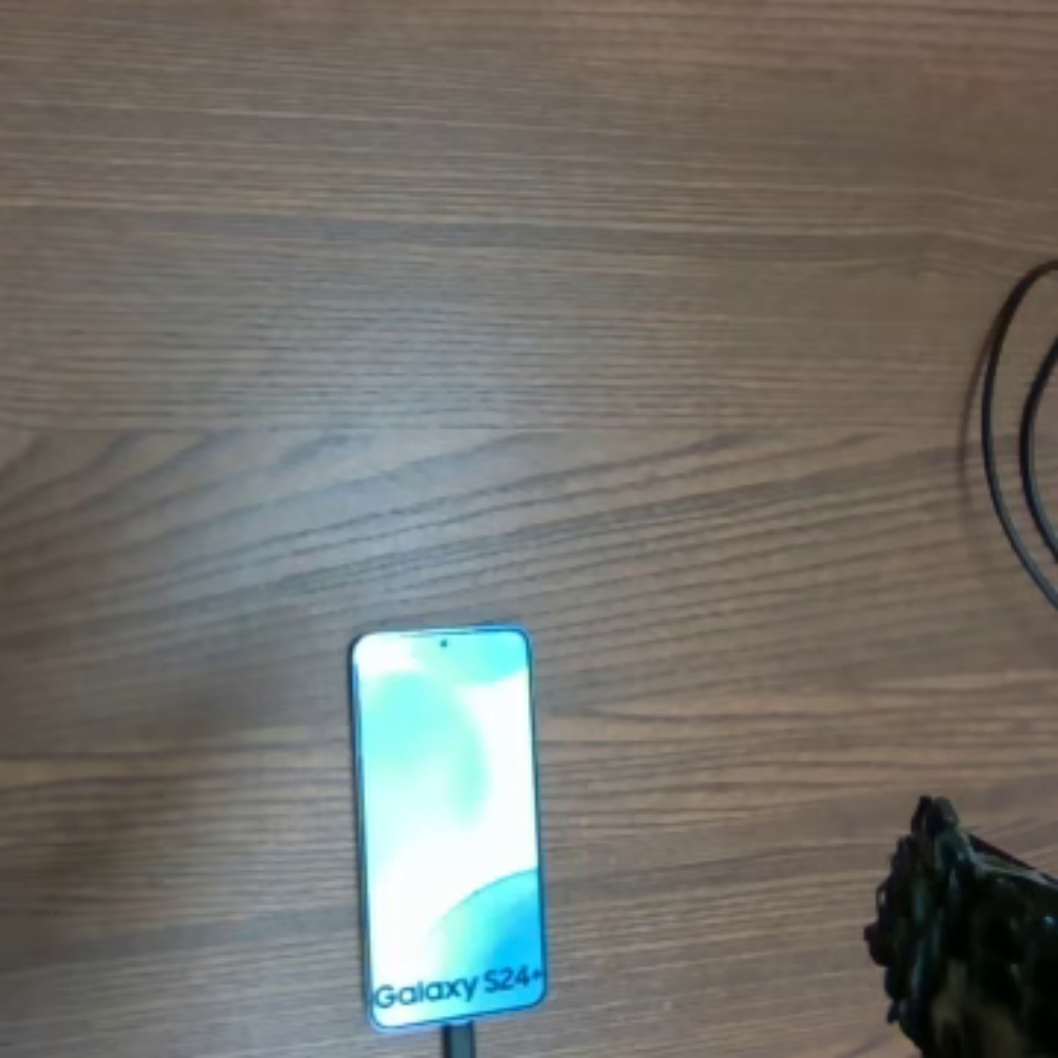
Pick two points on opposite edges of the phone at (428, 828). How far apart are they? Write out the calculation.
Real size ~ 7.3 cm
Edges: (360, 832), (536, 822)
Apparent size = sqrt((536 - 360)**2 + (832 - 822)**2) = 176 px
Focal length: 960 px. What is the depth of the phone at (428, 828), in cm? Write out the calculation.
Depth = focal length * real size / apparent size = 960 * 7.3 / 176 = 39.8 cm
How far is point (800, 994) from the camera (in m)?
0.43
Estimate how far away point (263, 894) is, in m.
0.38
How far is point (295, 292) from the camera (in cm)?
39.6
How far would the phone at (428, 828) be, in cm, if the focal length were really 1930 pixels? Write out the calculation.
Depth = focal length * real size / apparent size = 1930 * 7.3 / 176 = 80.1 cm
